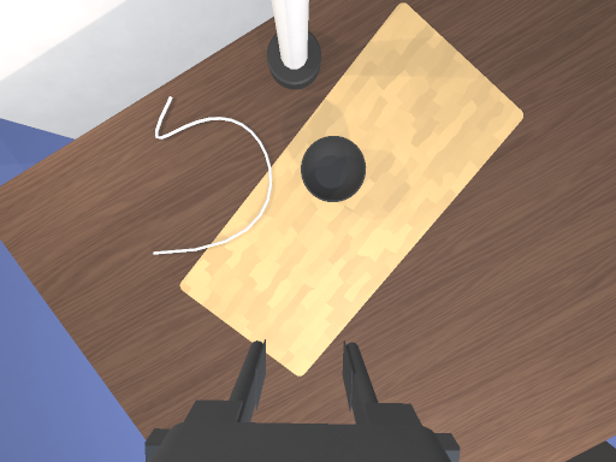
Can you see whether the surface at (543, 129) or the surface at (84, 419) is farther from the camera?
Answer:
surface at (84, 419)
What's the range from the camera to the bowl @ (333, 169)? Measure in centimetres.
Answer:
45.7
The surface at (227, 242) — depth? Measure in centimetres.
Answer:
47.2
